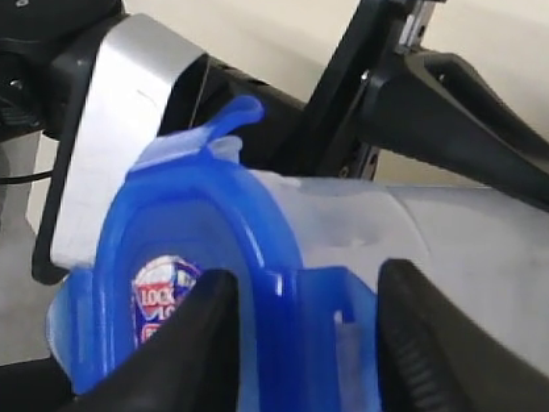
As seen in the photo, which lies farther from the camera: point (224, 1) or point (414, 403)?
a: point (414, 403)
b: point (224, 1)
b: point (224, 1)
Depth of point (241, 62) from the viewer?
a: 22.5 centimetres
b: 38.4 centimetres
b: 38.4 centimetres
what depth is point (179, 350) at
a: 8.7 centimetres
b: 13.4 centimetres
a: 8.7 centimetres
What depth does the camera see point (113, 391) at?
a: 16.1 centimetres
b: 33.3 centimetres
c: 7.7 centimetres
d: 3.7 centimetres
c: 7.7 centimetres
